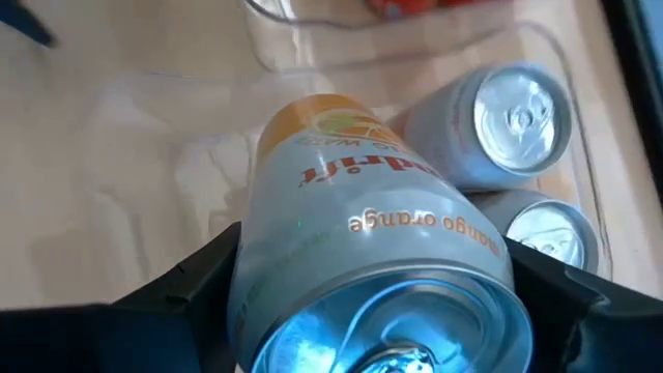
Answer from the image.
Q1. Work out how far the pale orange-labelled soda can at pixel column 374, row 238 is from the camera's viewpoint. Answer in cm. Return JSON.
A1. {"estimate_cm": 6.3}

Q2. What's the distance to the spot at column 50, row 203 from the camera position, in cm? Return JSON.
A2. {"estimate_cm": 24.2}

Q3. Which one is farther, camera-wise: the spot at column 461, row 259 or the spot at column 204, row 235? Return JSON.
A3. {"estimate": "spot at column 204, row 235"}

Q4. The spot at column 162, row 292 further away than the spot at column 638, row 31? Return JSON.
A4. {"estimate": false}

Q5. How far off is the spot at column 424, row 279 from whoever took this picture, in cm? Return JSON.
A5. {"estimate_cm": 6.2}

